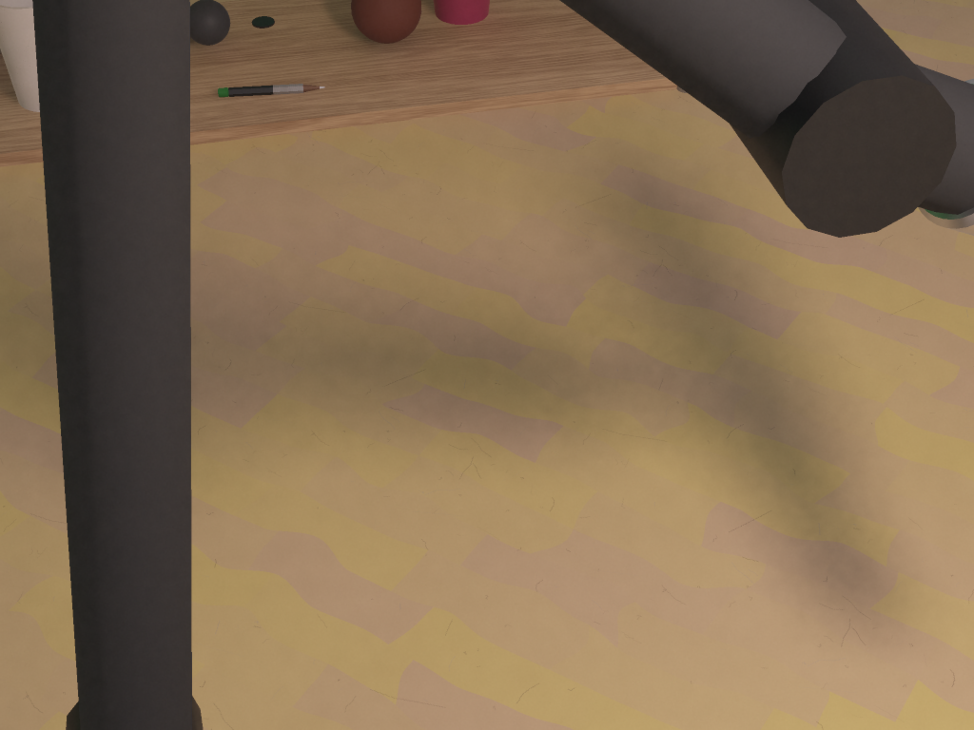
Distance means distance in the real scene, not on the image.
distance from pixel (739, 232) to pixel (154, 213): 845 mm
pixel (925, 228) observed depth: 1343 mm
depth at pixel (328, 182): 1400 mm
camera depth of pixel (936, 416): 1160 mm
line length pixel (328, 182) to pixel (936, 416): 547 mm
3D dist pixel (65, 233) to pixel (233, 602): 501 mm
foreground pick, pixel (739, 232) vs pixel (154, 213): Pixel (154, 213)
